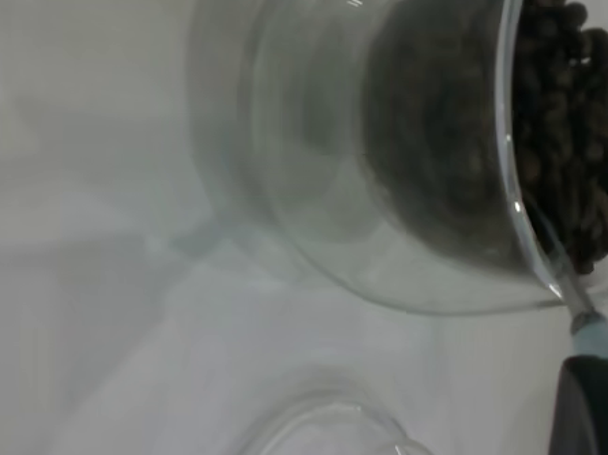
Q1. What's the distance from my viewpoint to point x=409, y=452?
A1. Approx. 26.5cm

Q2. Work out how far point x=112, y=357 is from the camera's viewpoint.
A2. Approx. 18.2cm

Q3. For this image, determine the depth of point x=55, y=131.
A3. Approx. 17.0cm

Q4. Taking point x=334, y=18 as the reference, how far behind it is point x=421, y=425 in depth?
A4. Approx. 3.6cm

